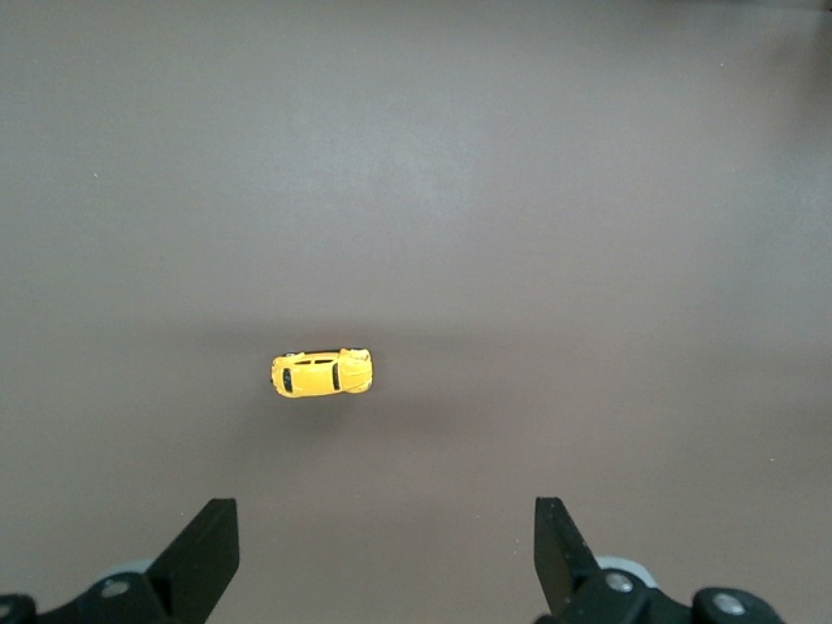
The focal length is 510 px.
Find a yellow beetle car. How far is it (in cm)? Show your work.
Position in the image: (313, 373)
Edges: (272, 376), (371, 369)
Size in the image = √((371 - 272)² + (376 - 369)²) = 99 px
Real size ≈ 10.4 cm
Depth = focal length · real size / size in the image = 510 · 10.4 / 99 = 53.6 cm
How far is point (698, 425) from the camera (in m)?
0.615
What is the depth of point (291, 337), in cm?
54.8
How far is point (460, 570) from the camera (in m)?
0.611
